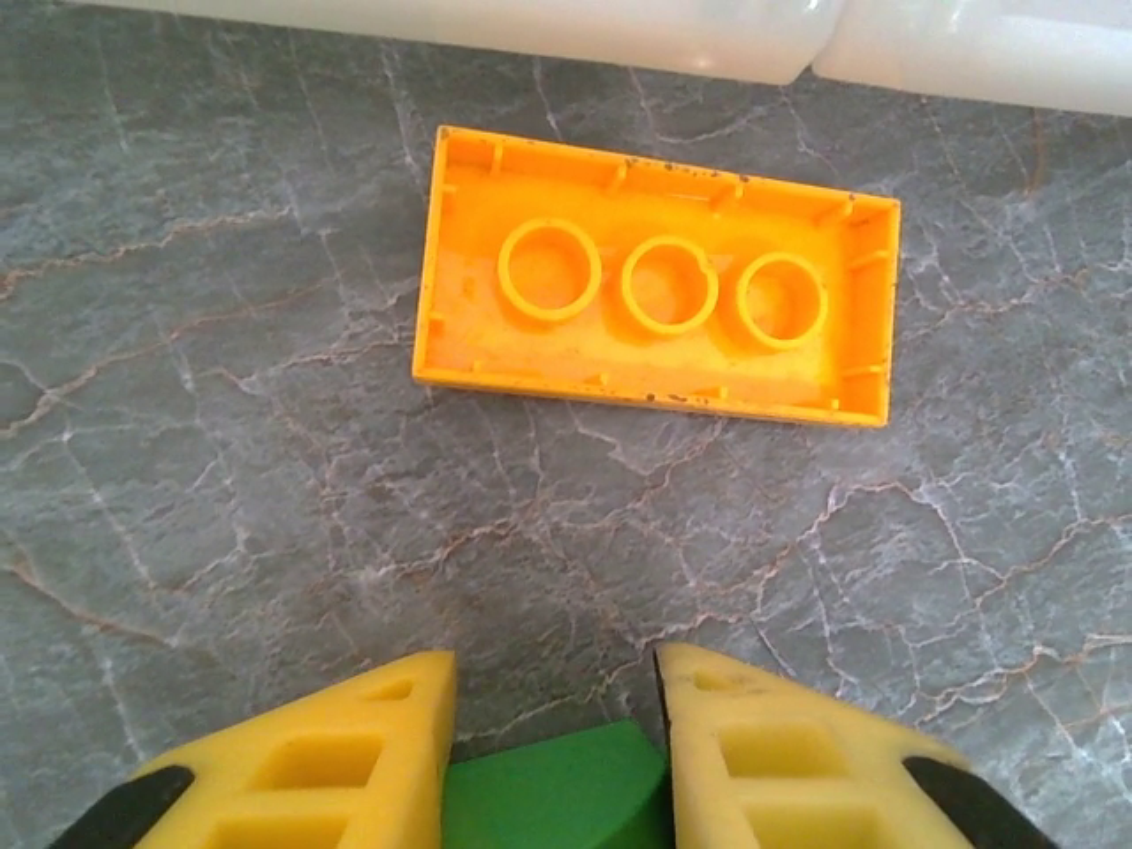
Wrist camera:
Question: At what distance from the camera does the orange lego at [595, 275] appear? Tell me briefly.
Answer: Roughly 8.9 cm from the viewpoint.

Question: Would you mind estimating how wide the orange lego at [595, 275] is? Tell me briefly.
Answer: The orange lego at [595, 275]: about 3.2 cm.

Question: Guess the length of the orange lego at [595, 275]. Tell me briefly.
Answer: About 6.4 cm.

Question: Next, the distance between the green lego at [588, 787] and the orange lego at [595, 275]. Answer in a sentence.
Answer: The distance is about 6.1 cm.

